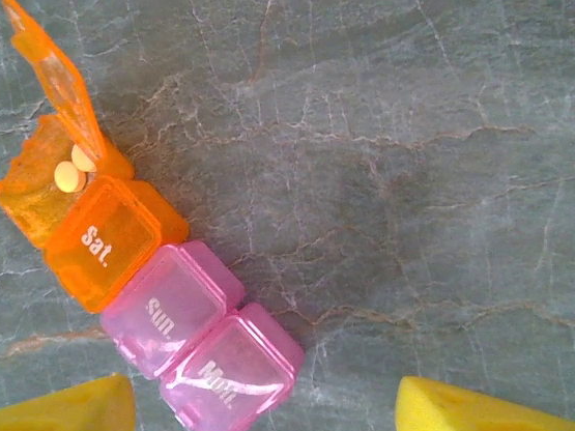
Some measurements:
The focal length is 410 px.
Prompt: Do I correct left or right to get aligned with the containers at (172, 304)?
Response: Left

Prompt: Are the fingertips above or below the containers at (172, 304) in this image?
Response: Below

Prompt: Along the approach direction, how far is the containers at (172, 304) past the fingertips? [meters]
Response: 0.034 m

